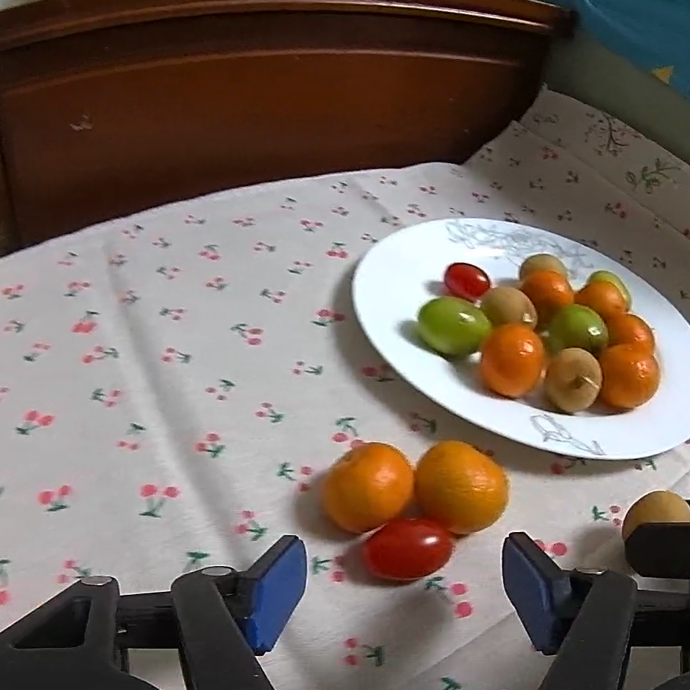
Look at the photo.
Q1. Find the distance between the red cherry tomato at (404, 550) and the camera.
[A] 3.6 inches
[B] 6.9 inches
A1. [B] 6.9 inches

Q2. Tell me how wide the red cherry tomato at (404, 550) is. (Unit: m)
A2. 0.021 meters.

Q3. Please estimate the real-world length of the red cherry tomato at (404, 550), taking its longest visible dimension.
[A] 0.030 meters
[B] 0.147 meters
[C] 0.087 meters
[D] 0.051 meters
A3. [A] 0.030 meters

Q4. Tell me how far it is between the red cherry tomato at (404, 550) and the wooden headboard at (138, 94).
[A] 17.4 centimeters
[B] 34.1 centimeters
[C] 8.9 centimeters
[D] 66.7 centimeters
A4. [B] 34.1 centimeters

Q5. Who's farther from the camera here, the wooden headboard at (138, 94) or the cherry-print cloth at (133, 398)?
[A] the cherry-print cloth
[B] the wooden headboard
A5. [B] the wooden headboard

